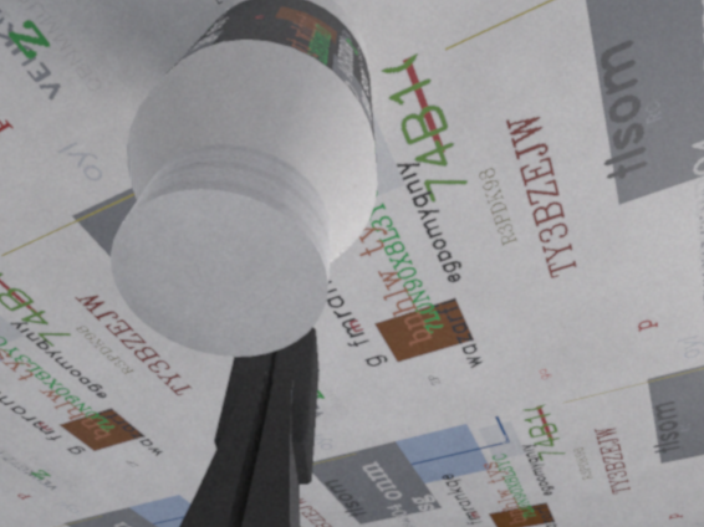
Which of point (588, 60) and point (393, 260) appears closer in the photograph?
point (588, 60)

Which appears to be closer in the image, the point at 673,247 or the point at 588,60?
the point at 588,60

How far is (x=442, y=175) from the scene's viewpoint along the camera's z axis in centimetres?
16.4

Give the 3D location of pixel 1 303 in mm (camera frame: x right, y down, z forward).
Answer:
(-140, 16, 199)

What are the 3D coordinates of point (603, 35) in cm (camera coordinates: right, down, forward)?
(6.8, -6.1, 13.8)

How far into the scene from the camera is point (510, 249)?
7.15 inches

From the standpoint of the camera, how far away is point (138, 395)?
0.23 metres

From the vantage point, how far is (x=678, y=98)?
0.15 meters

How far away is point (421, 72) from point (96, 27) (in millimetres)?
90

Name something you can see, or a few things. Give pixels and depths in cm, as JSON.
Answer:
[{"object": "bottle", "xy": [249, 175], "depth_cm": 6.6}]

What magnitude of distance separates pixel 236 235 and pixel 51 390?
0.714 ft

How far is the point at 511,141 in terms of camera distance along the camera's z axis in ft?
0.51

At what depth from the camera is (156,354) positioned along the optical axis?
217mm

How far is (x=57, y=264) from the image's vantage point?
187 millimetres

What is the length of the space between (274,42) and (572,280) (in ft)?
0.48

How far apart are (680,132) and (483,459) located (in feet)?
0.59

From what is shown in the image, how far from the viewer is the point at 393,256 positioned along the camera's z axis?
184mm
